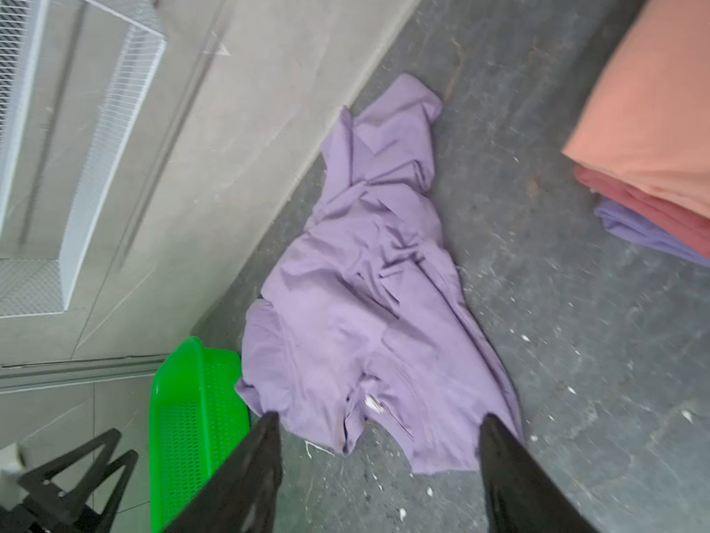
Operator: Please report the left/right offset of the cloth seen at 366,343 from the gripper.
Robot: My estimate is 0.016 metres left.
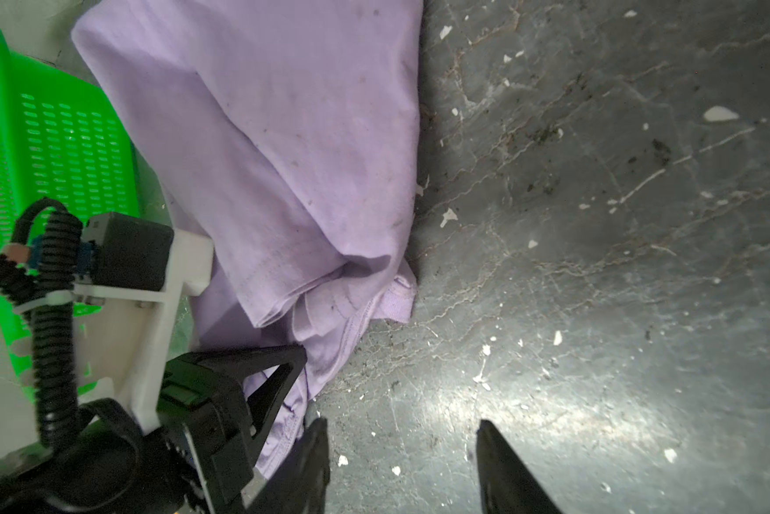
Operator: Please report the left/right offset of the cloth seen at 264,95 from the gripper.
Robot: My estimate is 0.078 metres left.
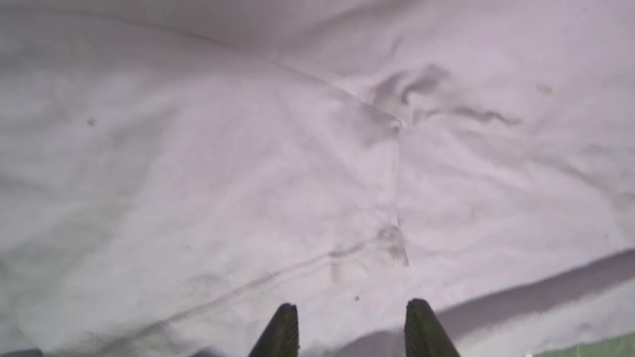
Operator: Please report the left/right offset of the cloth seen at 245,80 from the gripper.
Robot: My estimate is 0.054 metres left.
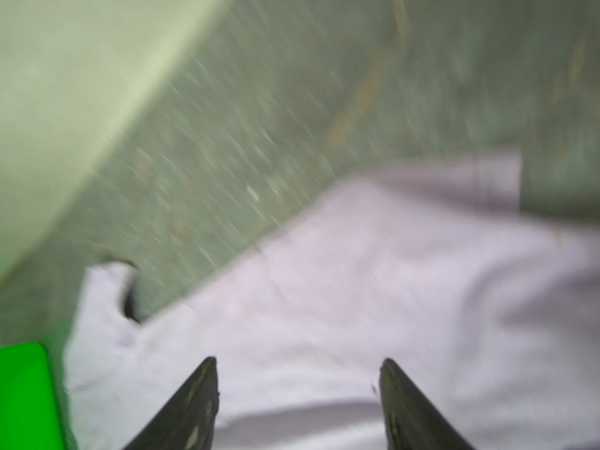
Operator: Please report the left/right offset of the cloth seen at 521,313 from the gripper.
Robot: My estimate is 0.131 metres right.
